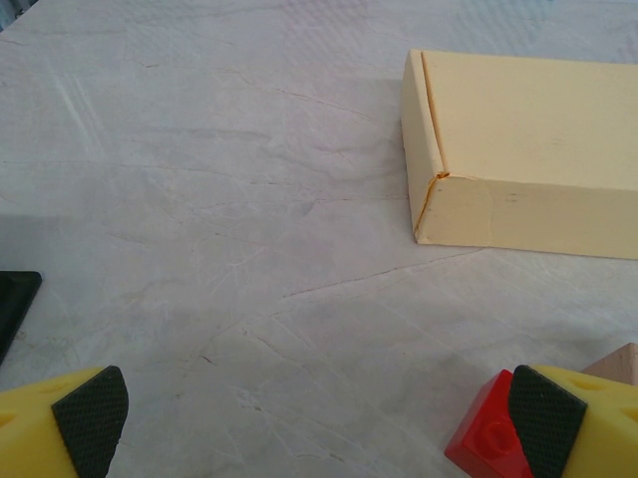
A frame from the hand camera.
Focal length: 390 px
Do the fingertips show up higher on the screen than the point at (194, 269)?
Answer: no
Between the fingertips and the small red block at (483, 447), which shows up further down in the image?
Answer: the small red block at (483, 447)
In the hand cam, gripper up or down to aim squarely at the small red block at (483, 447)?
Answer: down
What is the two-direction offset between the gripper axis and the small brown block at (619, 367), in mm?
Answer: right by 102 mm, down by 23 mm
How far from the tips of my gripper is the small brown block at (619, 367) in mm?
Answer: 108 mm
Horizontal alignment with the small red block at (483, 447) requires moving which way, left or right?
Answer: right
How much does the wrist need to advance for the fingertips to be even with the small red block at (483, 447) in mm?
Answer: 11 mm
